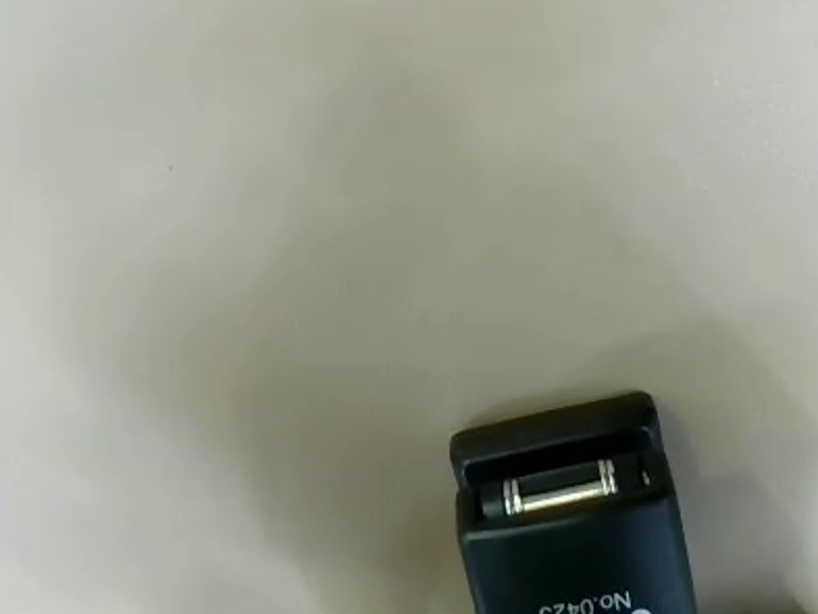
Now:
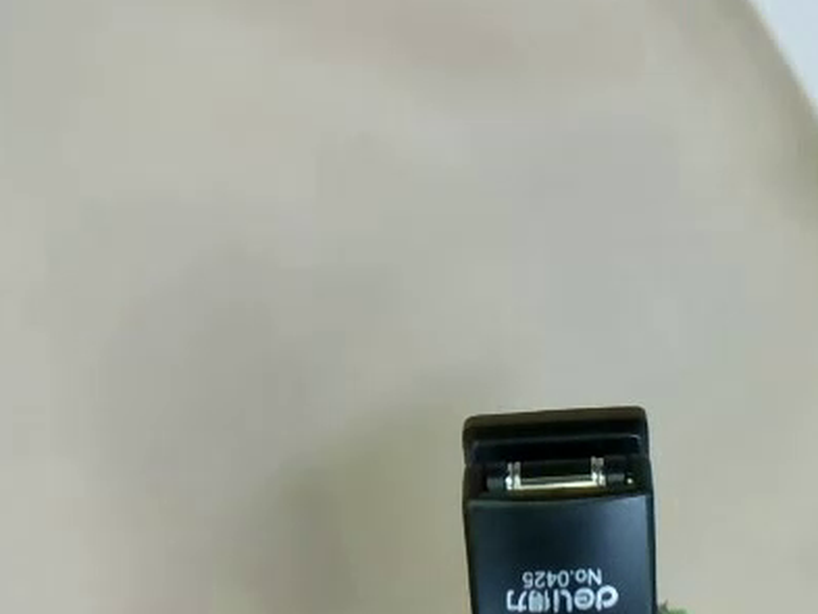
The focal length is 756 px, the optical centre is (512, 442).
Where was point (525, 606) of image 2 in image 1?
moved
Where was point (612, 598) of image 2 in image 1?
moved
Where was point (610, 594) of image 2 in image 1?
moved
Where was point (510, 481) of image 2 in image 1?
moved
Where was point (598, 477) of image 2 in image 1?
moved
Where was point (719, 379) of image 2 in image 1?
out of view
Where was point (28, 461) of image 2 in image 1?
out of view
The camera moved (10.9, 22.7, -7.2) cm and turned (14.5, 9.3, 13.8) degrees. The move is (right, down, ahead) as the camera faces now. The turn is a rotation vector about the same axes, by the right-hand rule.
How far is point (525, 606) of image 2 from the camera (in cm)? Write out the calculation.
Same point in image 1: it moved, so can't triangulate
Estimated depth: about 11.0 cm
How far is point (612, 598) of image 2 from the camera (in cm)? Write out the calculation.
Same point in image 1: it moved, so can't triangulate
Estimated depth: about 10.9 cm
